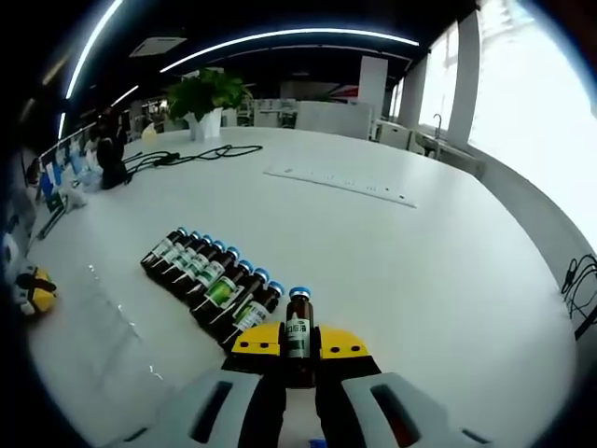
Point <393, 88> is at a depth of 418.1 cm.
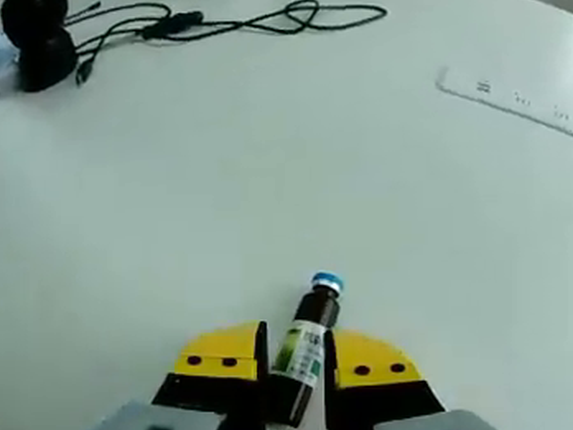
Point <127, 392> is at a depth of 13.5 cm.
